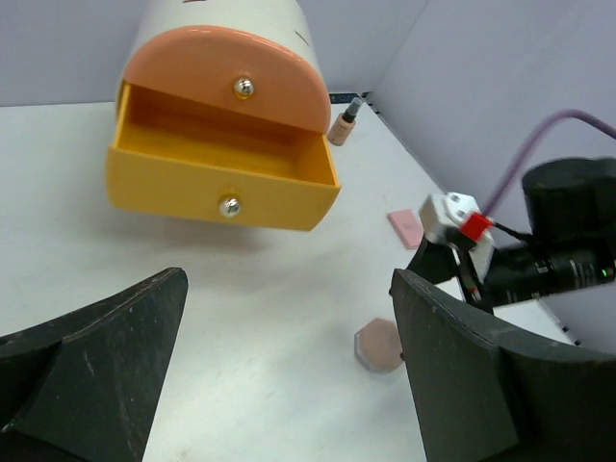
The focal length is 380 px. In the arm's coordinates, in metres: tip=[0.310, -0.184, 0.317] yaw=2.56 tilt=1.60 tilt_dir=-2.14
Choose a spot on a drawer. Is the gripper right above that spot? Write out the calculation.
Drawer: at (217, 177)
Where the gripper would land: (179, 441)
Error right in the picture ≈ -0.029 m (as if seen from straight overhead; perspective puts the point's pixel right of the landing spot)
Error up in the picture ≈ 0.188 m
Picture right, in the arm's axes = (cos(yaw), sin(yaw)) = (cos(2.56), sin(2.56)) = (-0.836, 0.549)
Picture up, in the arm's axes = (-sin(yaw), cos(yaw)) = (-0.549, -0.836)
Move = error right × picture right + error up × picture up = -0.029 × (-0.836, 0.549) + 0.188 × (-0.549, -0.836) = (-0.079, -0.173) m
Goal = tip + move = (0.310, -0.184) + (-0.079, -0.173) = (0.231, -0.357) m
Distance to move = √((-0.079)² + (-0.173)²) = 0.190 m
Lined up (within 0.02 m)? 0.190 ≥ 0.02, so no
